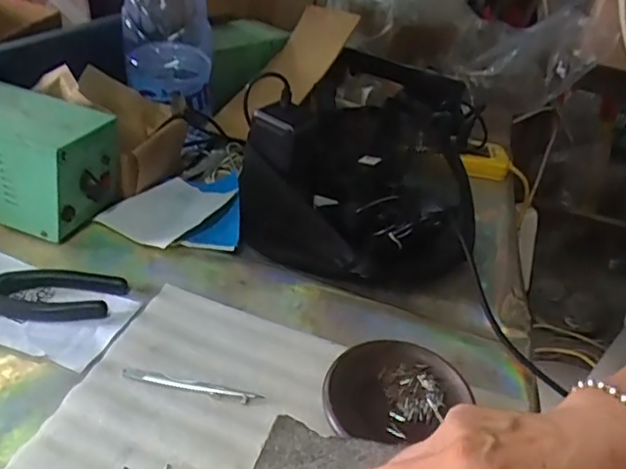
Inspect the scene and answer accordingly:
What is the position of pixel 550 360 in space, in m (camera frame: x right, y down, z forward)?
(0.513, 0.272, 1.229)

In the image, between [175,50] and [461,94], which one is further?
[461,94]

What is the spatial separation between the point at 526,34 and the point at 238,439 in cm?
69.8

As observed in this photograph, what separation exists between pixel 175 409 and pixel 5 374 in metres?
0.131

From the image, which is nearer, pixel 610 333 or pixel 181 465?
pixel 181 465

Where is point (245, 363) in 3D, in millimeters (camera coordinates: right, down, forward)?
(-54, 104, 458)

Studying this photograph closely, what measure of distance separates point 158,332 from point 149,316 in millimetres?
20

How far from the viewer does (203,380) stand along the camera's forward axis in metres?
0.435

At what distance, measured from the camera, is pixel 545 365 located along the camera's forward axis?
3.994 feet

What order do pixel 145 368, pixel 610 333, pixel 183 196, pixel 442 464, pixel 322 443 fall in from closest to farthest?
1. pixel 442 464
2. pixel 322 443
3. pixel 145 368
4. pixel 183 196
5. pixel 610 333

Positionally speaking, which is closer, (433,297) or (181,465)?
(181,465)

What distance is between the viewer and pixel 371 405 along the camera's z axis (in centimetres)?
43.0

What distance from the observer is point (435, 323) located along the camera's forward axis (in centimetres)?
54.3

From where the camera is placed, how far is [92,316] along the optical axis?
0.480 m

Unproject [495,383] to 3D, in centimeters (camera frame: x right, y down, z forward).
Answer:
(15.2, 12.5, 47.6)

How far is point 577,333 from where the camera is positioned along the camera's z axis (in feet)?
4.193

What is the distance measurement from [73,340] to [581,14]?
75.4 cm

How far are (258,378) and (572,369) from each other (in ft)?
3.211

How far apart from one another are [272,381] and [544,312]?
1008 millimetres

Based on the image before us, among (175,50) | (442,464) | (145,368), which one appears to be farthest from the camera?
(175,50)

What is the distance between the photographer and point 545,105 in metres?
0.926

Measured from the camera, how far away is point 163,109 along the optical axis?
0.675 m

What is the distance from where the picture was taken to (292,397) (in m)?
0.440
